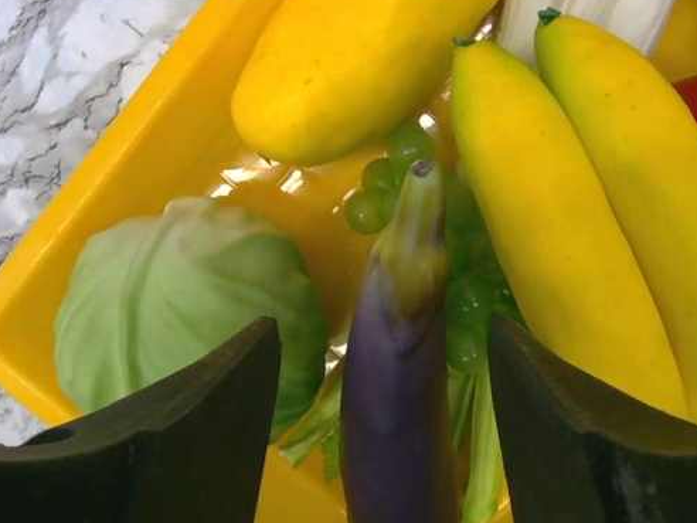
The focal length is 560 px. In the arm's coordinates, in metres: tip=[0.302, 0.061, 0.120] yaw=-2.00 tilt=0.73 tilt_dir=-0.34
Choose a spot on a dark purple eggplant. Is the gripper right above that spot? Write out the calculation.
Dark purple eggplant: pixel (398, 472)
Going straight down, the gripper lands at: (388, 312)
Error right in the picture ≈ 0.001 m
Error up in the picture ≈ -0.060 m
Picture right, in the arm's axes = (cos(yaw), sin(yaw)) = (cos(-2.00), sin(-2.00)) = (-0.416, -0.909)
Picture up, in the arm's axes = (-sin(yaw), cos(yaw)) = (0.909, -0.416)
Move = error right * picture right + error up * picture up = 0.001 * (-0.416, -0.909) + (-0.060) * (0.909, -0.416) = (-0.055, 0.024) m
Target = tip + move = (0.302, 0.061) + (-0.055, 0.024) = (0.247, 0.085) m
Length of the move = sqrt((-0.055)^2 + 0.024^2) = 0.060 m
Lined up (within 0.02 m)? 0.060 >= 0.02, so no
